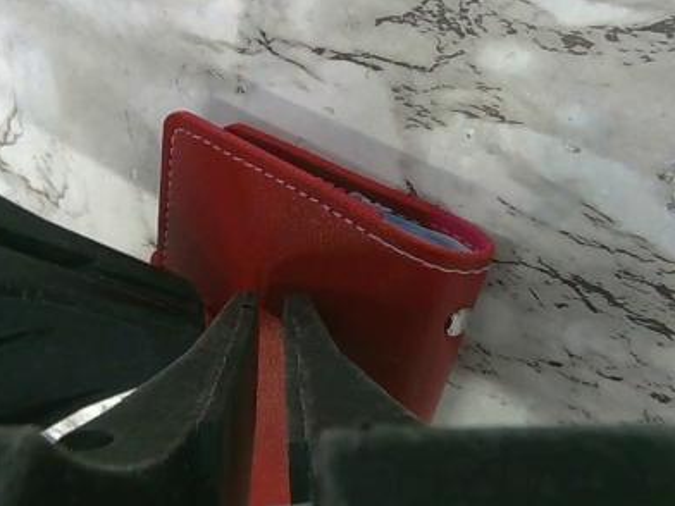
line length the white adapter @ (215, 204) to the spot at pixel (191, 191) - Not in the image
farther object (the card holder @ (328, 252) | the spot at pixel (613, 67)) - The card holder @ (328, 252)
depth to the spot at pixel (99, 382) - 0.14 metres
which nearer the spot at pixel (162, 302) or the spot at pixel (538, 7) - The spot at pixel (538, 7)
